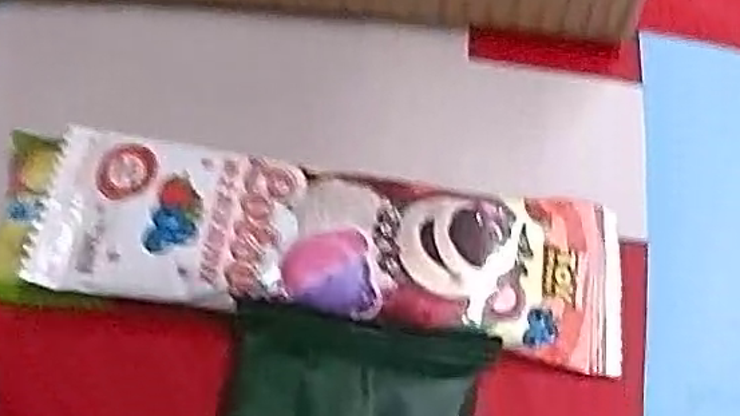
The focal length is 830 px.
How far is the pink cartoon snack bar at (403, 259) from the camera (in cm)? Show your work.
Physical size ≈ 12.8 cm
Edge pixels: (41, 202), (619, 293)
Size in the image = √((619 - 41)² + (293 - 202)²) = 585 px
Depth = focal length · physical size / size in the image = 830 · 12.8 / 585 = 18.2 cm
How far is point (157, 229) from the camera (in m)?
0.170
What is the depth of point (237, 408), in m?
0.157
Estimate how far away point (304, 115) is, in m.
0.201
